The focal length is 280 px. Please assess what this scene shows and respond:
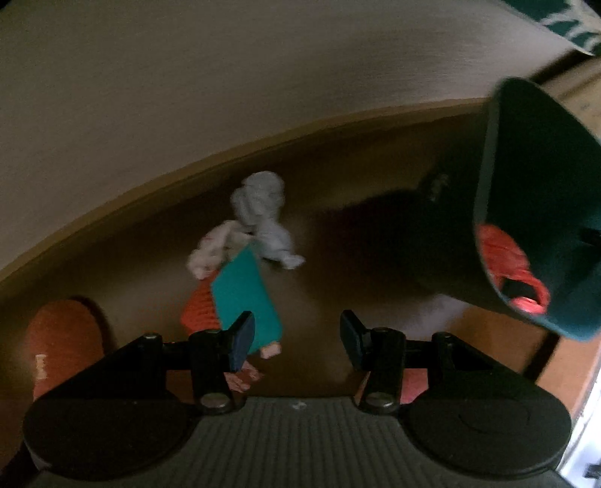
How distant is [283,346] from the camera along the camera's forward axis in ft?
1.069

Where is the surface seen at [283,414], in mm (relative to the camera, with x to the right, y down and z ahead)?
(-3, 36, 56)

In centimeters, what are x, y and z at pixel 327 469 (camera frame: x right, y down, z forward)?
(0.5, 3.9, 4.0)

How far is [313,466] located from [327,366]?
12.43 inches

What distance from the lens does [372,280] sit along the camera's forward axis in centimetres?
36.1

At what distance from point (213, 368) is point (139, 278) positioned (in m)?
0.278

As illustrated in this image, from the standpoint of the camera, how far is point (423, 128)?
0.392 metres

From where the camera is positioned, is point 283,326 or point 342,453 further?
point 283,326

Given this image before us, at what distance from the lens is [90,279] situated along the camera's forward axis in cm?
28.2

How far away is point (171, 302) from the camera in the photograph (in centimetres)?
30.5

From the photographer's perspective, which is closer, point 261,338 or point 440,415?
point 440,415

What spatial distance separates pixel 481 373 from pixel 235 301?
0.273m

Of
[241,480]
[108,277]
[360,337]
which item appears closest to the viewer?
[241,480]

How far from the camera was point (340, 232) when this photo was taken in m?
0.355

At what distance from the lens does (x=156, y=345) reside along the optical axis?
0.085 m

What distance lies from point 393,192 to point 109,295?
40.7 centimetres

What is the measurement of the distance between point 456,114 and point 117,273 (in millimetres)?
592

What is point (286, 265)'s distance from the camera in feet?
1.053

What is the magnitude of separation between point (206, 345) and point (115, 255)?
0.283 meters

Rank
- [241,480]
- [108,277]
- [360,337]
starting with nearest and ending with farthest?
1. [241,480]
2. [360,337]
3. [108,277]

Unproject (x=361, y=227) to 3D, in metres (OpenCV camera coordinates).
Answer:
(0.083, -0.038, 0.363)

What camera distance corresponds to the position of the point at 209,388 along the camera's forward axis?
6.6 cm

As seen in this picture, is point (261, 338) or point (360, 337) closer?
point (360, 337)
